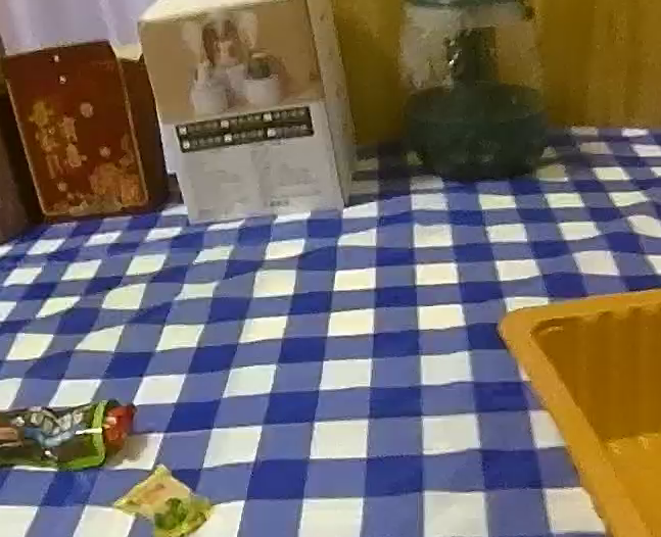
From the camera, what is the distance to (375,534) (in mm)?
303

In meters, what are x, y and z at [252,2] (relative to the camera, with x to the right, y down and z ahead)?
(-0.053, -0.198, 0.540)

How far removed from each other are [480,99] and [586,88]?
17.3 cm

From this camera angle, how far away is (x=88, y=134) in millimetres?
628

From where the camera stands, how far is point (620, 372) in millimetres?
328

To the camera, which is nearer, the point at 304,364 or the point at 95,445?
the point at 95,445

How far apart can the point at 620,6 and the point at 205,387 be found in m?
0.53

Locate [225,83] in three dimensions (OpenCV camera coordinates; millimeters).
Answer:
(-77, -143, 570)

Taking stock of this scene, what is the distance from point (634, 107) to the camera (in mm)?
711

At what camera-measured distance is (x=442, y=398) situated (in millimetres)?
383

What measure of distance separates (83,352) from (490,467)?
26.8 centimetres

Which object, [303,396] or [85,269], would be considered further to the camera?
[85,269]

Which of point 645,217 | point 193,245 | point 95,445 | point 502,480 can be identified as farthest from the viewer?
point 193,245

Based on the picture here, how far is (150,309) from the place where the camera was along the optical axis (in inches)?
19.80

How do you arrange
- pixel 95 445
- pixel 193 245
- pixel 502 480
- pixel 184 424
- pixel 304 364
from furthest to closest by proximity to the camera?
pixel 193 245 > pixel 304 364 > pixel 184 424 > pixel 95 445 > pixel 502 480

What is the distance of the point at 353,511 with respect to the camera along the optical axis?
0.32 meters

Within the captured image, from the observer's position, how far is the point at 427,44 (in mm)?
583

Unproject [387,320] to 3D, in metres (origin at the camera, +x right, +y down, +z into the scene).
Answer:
(0.034, 0.030, 0.455)

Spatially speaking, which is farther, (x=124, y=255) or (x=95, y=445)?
(x=124, y=255)

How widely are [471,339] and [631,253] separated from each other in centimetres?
15.5

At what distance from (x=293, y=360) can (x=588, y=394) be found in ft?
0.56

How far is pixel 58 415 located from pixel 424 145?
1.241 feet

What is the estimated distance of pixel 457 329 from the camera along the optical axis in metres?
0.44
